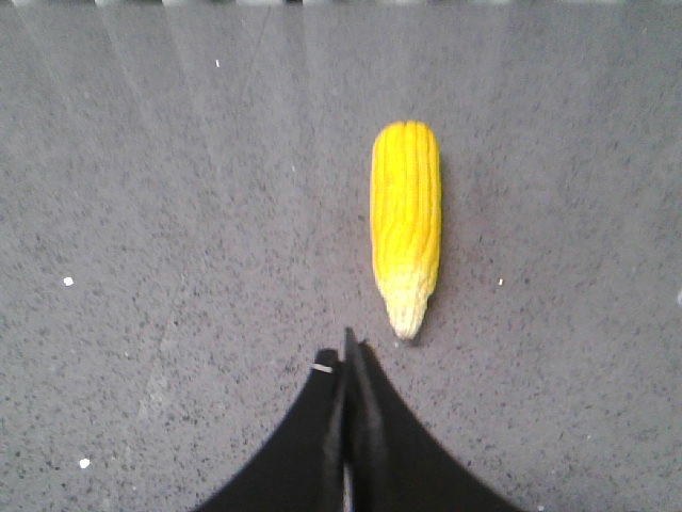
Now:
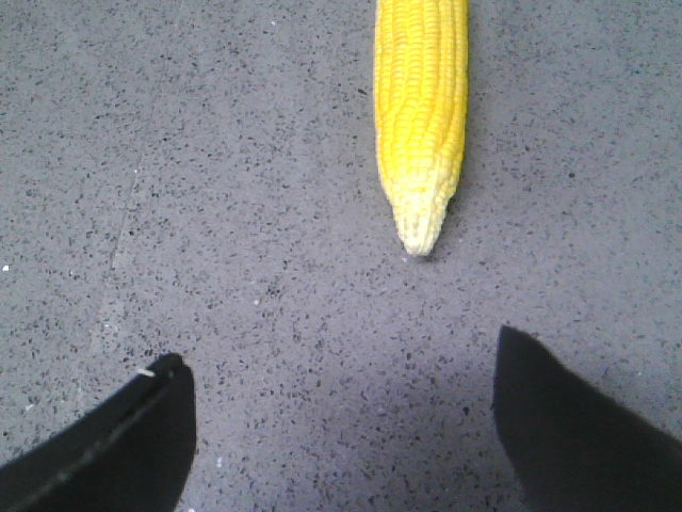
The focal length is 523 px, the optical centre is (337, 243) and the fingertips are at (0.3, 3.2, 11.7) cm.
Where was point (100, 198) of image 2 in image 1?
[153, 297]
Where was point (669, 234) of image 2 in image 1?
[607, 326]
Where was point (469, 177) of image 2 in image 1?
[446, 281]
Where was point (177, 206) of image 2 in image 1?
[214, 302]
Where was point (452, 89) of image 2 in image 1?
[429, 214]
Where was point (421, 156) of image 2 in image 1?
[406, 262]
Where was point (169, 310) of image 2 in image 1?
[204, 384]
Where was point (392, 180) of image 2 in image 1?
[384, 280]
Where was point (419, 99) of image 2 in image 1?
[404, 221]
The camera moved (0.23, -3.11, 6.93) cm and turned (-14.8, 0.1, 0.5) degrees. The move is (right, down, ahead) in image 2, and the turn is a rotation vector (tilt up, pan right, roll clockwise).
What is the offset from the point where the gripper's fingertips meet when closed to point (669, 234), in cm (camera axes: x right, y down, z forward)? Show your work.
Same point in image 1: (607, 326)
Lens distortion: small
With the camera's turn undone = (607, 326) rotated by (14.8, -0.1, -0.5) degrees = (604, 188)
Disparity in x = 604 - 669 = -65 px
Pixels from centre = 604 - 337 = 267 px
Depth = (focal length * move right - pixels from centre * move ahead) / disparity = (523 * 0.23 - 267 * 6.93) / (-65) = (120.29 - 1850.31) / (-65) = -1730.02 / (-65) = 26.6 cm
Right of the camera ≈ 16.7 cm
Down from the camera ≈ -0.5 cm
From the fingertips = (right, down, depth) - fingertips = (16.7, -0.5, 26.6) - (0.3, 3.2, 11.7) = (16.4, -3.7, 14.9) cm
Would the fingertips close on that exact spot? no
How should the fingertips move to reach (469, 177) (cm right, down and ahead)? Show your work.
Same point in image 1: (446, 281)
Lens distortion: small
With the camera's turn undone = (446, 281) rotated by (14.8, -0.1, -0.5) degrees = (446, 144)
Disparity in y = 144 - 177 = -33 px
Pixels from centre = 144 - 243 = -99 px
Depth = (focal length * move down - pixels from centre * move ahead) / disparity = (523 * (-3.11) - (-99) * 6.93) / (-33) = (-1626.53 - (-686.07)) / (-33) = -940.46 / (-33) = 28.5 cm
Right of the camera = (x - centre x) * depth / focal length = (469 - 337) * 28.5 / 523 = 7.2 cm
Down from the camera = (y - centre y) * depth / focal length = (177 - 243) * 28.5 / 523 = -3.6 cm
From the fingertips = (right, down, depth) - fingertips = (7.2, -3.6, 28.5) - (0.3, 3.2, 11.7) = (6.9, -6.8, 16.8) cm
Would the fingertips close on that exact spot? no
